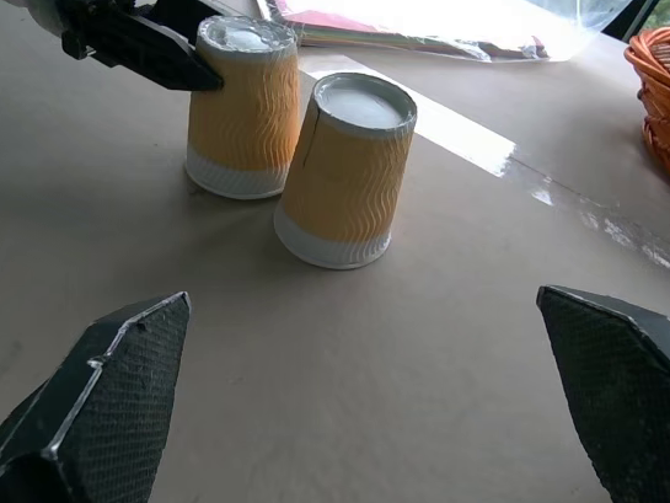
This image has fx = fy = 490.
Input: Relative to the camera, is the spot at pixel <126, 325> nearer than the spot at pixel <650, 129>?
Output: yes
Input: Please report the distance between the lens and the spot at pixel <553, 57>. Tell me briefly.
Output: About 20.9 in.
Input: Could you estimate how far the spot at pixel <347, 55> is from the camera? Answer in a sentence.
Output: That's 17.6 in.
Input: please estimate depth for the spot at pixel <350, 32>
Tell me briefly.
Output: 17.6 in or so.
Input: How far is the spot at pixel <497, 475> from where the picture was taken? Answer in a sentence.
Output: That's 8.3 in.
